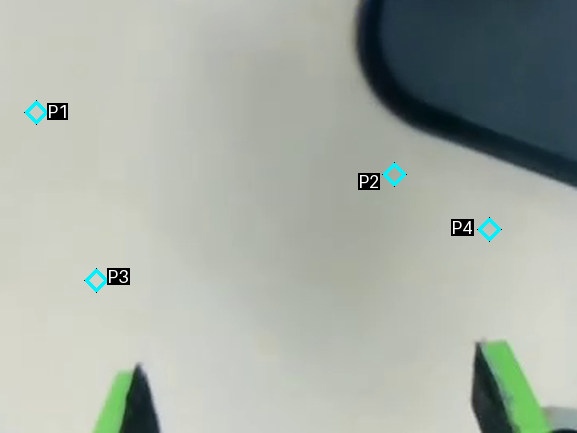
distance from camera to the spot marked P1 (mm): 353
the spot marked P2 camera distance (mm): 352
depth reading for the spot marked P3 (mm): 410
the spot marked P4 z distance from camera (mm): 364
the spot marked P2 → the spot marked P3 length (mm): 222
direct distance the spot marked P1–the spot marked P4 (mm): 301
